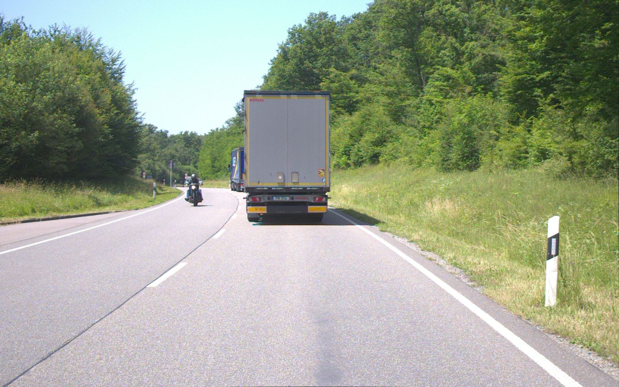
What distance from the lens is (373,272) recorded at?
17.2 meters

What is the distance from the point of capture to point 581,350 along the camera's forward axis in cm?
987

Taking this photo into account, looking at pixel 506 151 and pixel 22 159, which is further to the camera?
pixel 22 159

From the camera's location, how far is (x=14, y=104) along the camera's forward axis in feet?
173

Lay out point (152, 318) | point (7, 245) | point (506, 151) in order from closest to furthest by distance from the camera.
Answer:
point (152, 318), point (7, 245), point (506, 151)

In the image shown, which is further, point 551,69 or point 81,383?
point 551,69

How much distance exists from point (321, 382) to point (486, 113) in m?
50.5

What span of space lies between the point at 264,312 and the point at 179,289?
2762 millimetres

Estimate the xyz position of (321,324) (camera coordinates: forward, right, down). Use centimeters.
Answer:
(1124, 14, 136)

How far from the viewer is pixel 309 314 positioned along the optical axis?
12.1 metres

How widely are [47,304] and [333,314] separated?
3.43 metres

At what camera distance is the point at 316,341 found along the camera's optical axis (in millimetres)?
10087

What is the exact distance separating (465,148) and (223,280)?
43.3 meters

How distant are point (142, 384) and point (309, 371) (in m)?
1.33

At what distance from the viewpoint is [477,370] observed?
8.72 meters

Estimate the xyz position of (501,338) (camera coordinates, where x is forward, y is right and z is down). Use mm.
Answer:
(10361, 1816, 1383)

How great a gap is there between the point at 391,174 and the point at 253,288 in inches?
2546

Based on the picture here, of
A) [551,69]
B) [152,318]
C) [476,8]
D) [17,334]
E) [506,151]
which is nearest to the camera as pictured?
[17,334]

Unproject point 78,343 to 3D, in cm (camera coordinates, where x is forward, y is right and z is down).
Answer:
(997, -207, 138)

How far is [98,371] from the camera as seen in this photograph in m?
8.50

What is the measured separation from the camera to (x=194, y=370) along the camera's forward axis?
858 centimetres

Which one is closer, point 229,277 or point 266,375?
point 266,375

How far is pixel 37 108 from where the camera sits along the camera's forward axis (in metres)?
55.8
